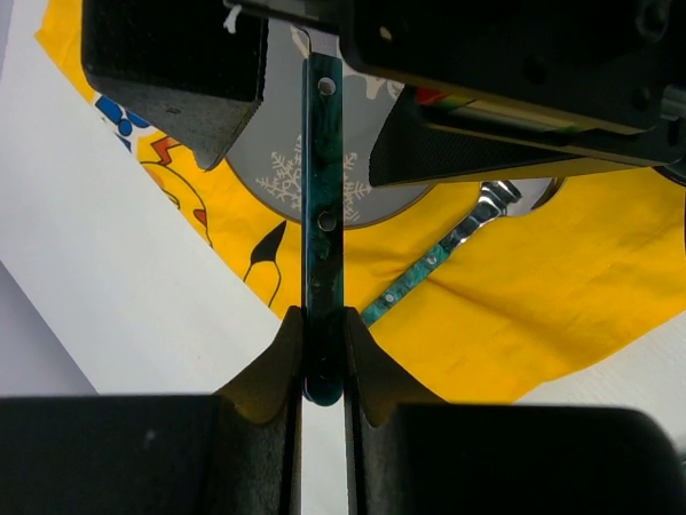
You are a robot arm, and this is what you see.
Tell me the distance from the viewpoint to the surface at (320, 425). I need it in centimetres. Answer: 41.4
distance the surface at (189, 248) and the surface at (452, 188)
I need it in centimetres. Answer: 26.4
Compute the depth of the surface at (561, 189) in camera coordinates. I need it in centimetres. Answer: 26.0
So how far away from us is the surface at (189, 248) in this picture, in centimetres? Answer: 43.3
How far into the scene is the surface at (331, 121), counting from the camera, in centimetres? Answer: 14.8
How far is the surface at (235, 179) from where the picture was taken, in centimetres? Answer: 37.8
